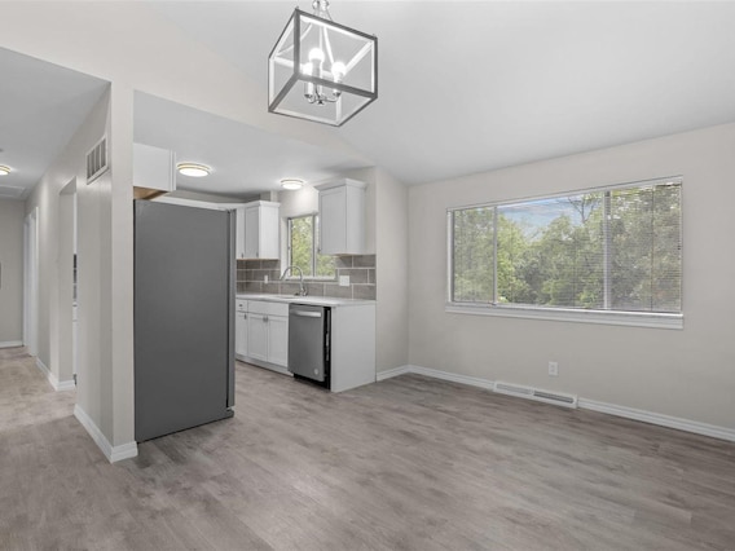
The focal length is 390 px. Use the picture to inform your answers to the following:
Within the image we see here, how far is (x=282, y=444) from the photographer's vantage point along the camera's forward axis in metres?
2.73

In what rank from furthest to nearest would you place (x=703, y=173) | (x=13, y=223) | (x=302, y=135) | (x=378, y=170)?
1. (x=13, y=223)
2. (x=378, y=170)
3. (x=302, y=135)
4. (x=703, y=173)

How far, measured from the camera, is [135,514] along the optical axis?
191cm

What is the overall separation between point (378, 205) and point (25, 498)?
3.66 meters

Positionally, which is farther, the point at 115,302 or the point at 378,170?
the point at 378,170

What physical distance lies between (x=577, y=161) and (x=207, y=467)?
149 inches

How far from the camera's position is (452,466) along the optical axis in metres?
2.43

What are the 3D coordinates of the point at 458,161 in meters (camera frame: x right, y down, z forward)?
(0.94, -1.18, 4.00)

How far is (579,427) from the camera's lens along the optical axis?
3.04 meters

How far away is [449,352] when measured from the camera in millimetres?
4404

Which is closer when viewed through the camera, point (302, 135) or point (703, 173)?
point (703, 173)

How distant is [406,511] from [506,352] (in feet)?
7.77

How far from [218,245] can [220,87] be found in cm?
124

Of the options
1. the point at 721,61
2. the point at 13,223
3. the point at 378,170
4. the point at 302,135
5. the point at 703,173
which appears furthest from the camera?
the point at 13,223

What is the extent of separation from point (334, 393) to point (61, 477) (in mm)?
2198

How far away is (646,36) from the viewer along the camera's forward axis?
2308 mm

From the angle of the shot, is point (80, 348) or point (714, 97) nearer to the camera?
point (714, 97)

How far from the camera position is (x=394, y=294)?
463cm

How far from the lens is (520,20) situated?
92.8 inches

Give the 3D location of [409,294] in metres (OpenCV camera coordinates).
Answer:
(0.52, 0.23, 4.80)

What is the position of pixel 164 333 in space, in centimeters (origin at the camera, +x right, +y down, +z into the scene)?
(-150, 43, 286)

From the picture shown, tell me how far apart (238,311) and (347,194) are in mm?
2236

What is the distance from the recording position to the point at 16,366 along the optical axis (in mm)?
4885
